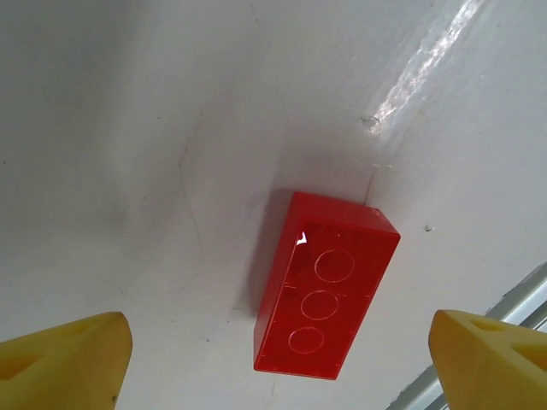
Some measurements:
[request] need distance the red rectangular plastic brick at pixel (x=325, y=286) to point (x=396, y=266)
I need it in cm.
[reply] 4.2 cm
[request] Can you tell how far point (x=503, y=360) is from the camera, in cm?
[reply] 6.5 cm
[request] Between point (x=332, y=298) and point (x=91, y=381), which is further from where the shot was taken?
[reply] point (x=332, y=298)
[request] Given point (x=49, y=336) and the red rectangular plastic brick at pixel (x=325, y=286), return the one farther from the camera.
[reply] the red rectangular plastic brick at pixel (x=325, y=286)
[request] Distance of point (x=49, y=336) relative to point (x=332, y=298), in cm?
[reply] 7.9 cm
[request] I'd like the distance from the camera to point (x=396, y=266). I need it in cm.
[reply] 13.5 cm
[request] What's the depth of point (x=272, y=138) in this frame, in cm?
[reply] 11.0 cm
[request] Determine whether point (x=362, y=205) is located at a distance greater than 30 cm from the camera.
[reply] nope
